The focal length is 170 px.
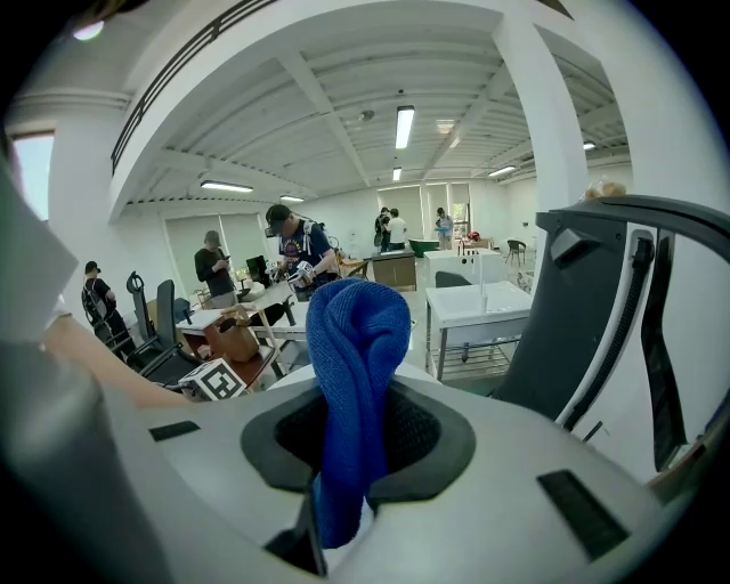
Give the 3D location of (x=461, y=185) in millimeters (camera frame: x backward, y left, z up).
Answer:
(-4556, -3134, 3314)

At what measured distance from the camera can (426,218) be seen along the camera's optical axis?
502.4 centimetres

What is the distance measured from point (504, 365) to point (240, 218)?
6475 millimetres

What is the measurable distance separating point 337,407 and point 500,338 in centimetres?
115.4

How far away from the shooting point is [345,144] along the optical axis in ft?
7.556

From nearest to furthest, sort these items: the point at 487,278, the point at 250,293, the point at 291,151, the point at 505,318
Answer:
the point at 505,318
the point at 291,151
the point at 487,278
the point at 250,293

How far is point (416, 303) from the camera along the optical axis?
8.717 ft

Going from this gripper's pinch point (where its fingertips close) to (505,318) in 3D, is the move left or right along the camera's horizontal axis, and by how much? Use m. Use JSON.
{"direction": "right", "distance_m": 0.801}

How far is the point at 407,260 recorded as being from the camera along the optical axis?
291.3cm

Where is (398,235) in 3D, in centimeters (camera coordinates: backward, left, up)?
(-422.9, -90.9, 137.1)

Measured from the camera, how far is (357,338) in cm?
9.1

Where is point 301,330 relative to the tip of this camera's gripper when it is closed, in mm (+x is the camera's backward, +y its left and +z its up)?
(-932, 380, -206)

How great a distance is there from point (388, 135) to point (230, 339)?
3549mm

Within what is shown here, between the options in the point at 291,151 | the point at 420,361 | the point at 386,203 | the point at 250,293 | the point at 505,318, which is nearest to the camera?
the point at 505,318

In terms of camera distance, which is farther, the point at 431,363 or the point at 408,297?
the point at 408,297

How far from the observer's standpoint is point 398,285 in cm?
311.9

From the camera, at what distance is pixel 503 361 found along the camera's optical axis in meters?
1.151

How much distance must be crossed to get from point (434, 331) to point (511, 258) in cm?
387.4

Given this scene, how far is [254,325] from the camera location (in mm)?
1111

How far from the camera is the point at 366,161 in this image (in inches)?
137.11

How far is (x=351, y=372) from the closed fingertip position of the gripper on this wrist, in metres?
0.029

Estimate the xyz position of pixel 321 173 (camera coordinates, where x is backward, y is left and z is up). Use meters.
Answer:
(-3.788, 1.051, 2.898)

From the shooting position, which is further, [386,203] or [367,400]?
[386,203]

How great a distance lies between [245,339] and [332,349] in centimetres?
99.2

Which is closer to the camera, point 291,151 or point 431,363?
point 431,363

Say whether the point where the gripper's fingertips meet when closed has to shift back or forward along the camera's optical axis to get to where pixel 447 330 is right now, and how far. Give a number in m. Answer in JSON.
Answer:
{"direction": "forward", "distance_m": 0.763}

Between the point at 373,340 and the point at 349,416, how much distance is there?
1.63 inches
